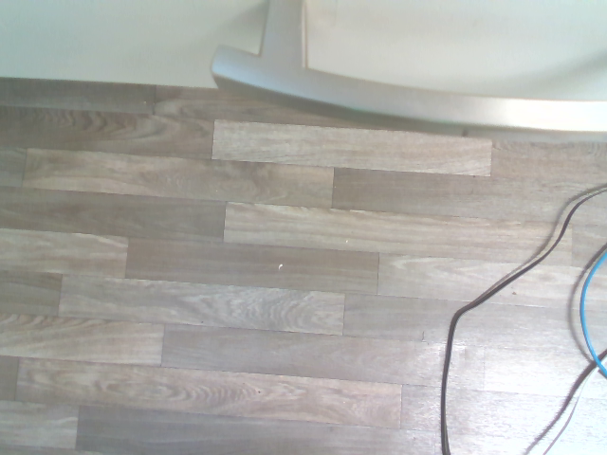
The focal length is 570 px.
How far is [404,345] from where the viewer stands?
2.931 ft

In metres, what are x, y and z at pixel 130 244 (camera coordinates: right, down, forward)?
(-0.277, 0.035, 0.915)

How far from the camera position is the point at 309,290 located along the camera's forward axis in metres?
0.904

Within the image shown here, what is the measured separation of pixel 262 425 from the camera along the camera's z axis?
2.908 ft

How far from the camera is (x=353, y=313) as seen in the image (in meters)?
0.899

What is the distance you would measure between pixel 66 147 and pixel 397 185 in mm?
535

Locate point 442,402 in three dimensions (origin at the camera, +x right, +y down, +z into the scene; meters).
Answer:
(0.210, 0.275, 0.884)

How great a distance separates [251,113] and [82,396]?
1.695 feet

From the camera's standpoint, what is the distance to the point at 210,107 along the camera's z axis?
36.78 inches

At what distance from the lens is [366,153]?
0.923 metres

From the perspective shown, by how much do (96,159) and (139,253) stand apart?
0.551 feet

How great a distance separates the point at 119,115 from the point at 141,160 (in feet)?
0.273

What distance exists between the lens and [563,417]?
0.880 metres

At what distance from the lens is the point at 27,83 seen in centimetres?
94.5

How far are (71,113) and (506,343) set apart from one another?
77.9 centimetres

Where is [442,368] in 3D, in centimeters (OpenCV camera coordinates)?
(21.2, 22.5, 88.9)

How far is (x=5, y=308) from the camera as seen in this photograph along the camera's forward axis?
2.989 ft

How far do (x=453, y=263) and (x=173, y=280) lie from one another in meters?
0.442
